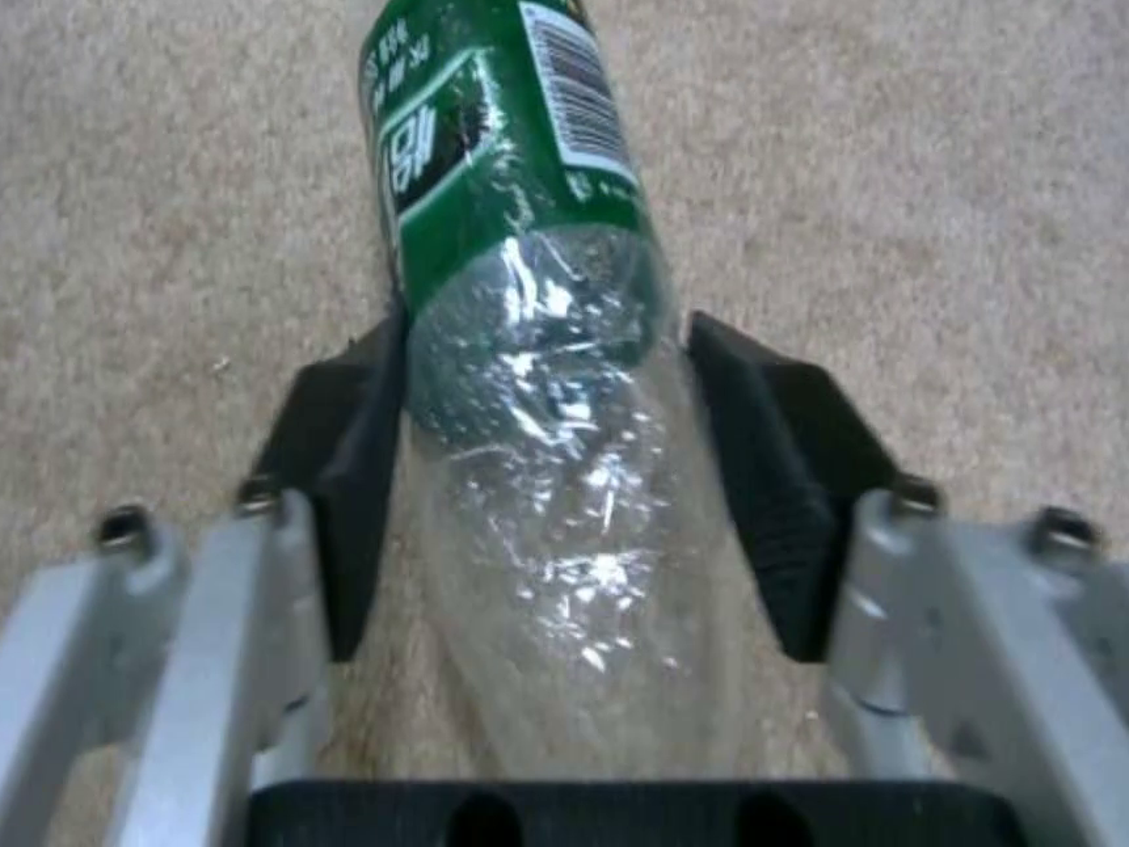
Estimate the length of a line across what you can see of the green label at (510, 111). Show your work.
Physical size ≈ 4.8 cm
Edges: (373, 154), (606, 82)
Size in pixels = √((606 − 373)² + (154 − 82)²) = 244 px
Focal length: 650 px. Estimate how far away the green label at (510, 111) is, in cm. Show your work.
Depth = focal length × physical size / size in pixels = 650 × 4.8 / 244 = 12.8 cm
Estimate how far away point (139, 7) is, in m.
0.211
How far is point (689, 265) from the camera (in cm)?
18.7
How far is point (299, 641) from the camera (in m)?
0.078
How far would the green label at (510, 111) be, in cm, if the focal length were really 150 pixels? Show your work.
Depth = focal length × physical size / size in pixels = 150 × 4.8 / 244 = 3.0 cm
